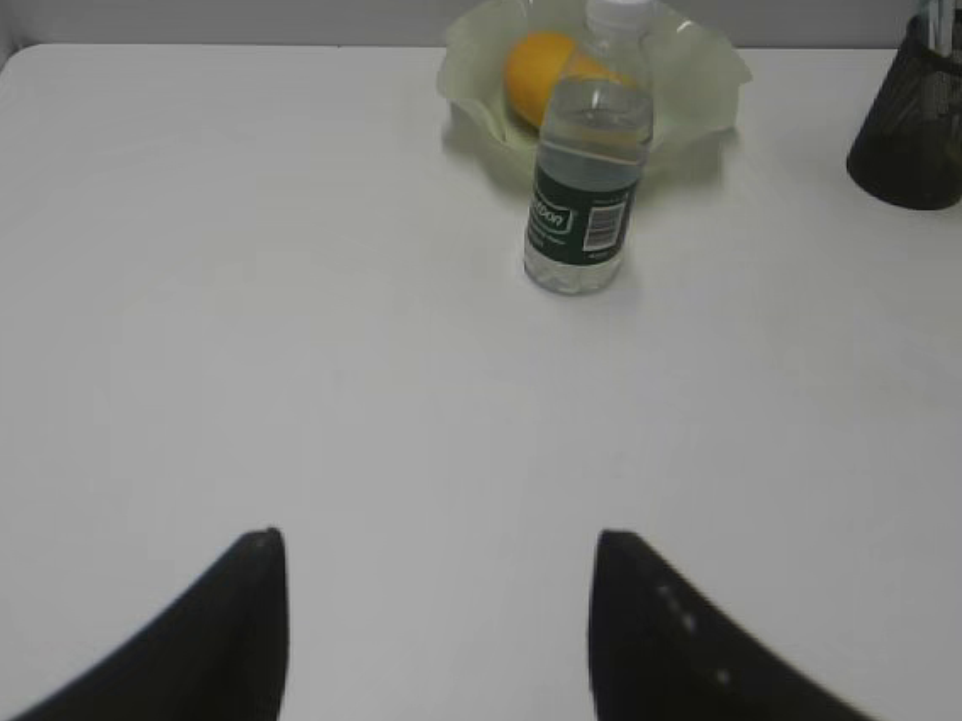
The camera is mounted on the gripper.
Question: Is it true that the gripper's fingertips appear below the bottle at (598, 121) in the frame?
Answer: yes

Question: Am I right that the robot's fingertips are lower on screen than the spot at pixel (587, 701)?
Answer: no

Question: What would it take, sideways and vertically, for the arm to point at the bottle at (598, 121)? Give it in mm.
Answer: right: 85mm and up: 41mm

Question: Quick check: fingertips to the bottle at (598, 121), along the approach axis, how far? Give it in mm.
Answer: about 337mm

